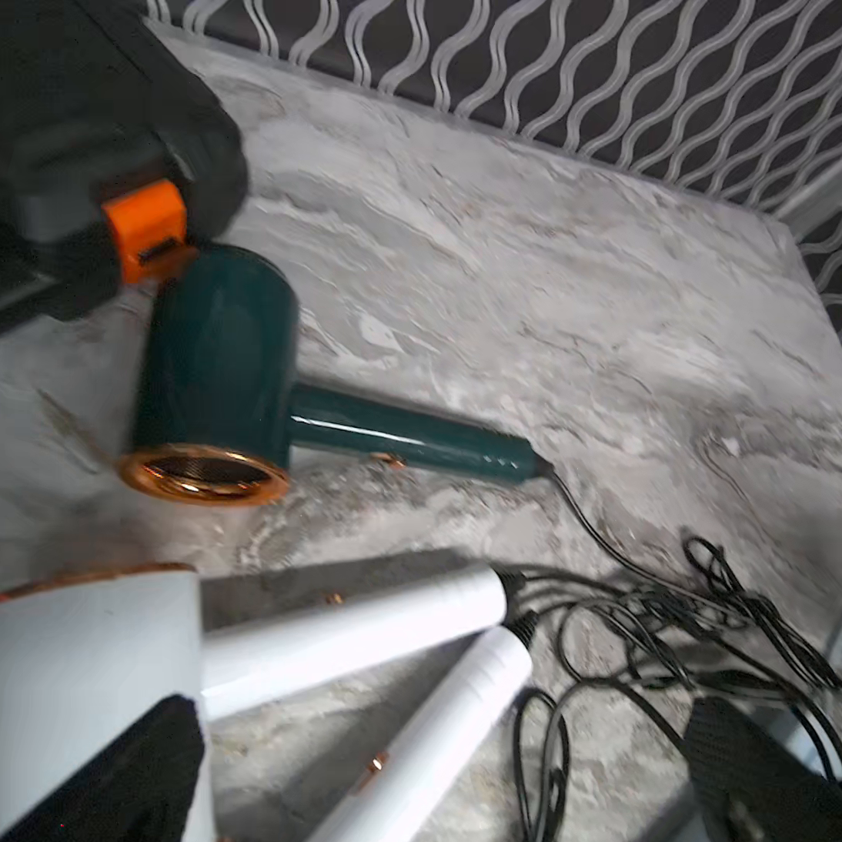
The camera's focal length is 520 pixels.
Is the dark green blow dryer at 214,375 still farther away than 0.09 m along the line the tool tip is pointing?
yep
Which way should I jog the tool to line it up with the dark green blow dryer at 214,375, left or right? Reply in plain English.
The dark green blow dryer at 214,375 is positioned to the gripper's left.
